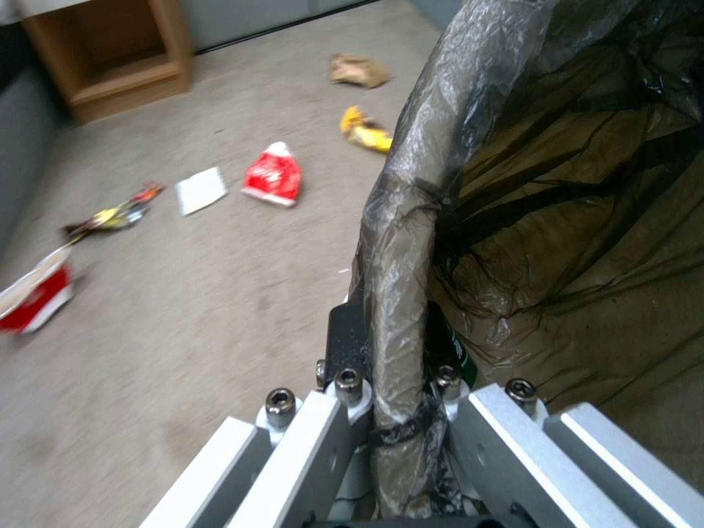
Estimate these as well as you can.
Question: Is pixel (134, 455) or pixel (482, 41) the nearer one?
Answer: Pixel (482, 41) is the nearer one.

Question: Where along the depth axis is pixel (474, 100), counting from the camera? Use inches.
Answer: Depth: 4.2 inches.

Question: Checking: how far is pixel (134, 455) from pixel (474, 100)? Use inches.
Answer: Just about 19.1 inches.

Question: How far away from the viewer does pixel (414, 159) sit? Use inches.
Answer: It's about 4.3 inches away.

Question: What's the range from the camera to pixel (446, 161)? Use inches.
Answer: Around 4.2 inches.

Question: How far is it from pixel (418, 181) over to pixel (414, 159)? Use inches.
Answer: Estimated: 0.2 inches.

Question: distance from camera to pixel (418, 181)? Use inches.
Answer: Around 4.3 inches.

